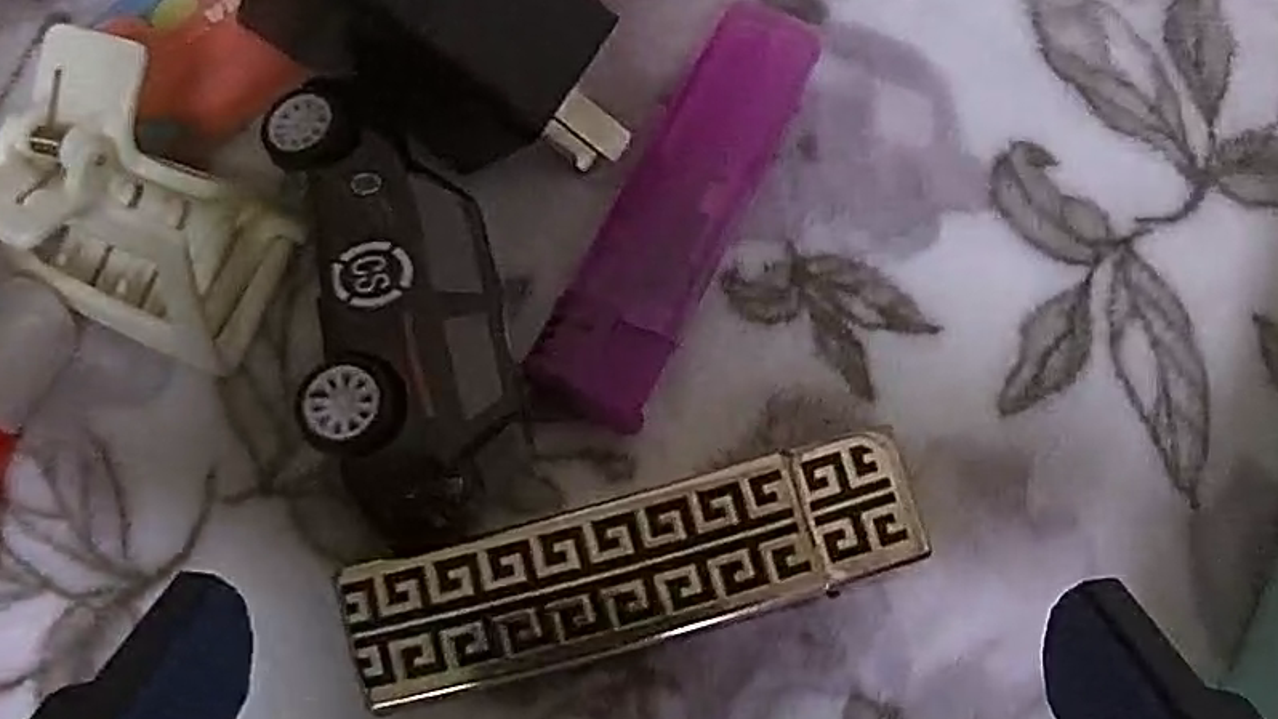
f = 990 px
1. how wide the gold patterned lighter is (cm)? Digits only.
1.9
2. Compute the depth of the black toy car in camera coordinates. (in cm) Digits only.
12.0
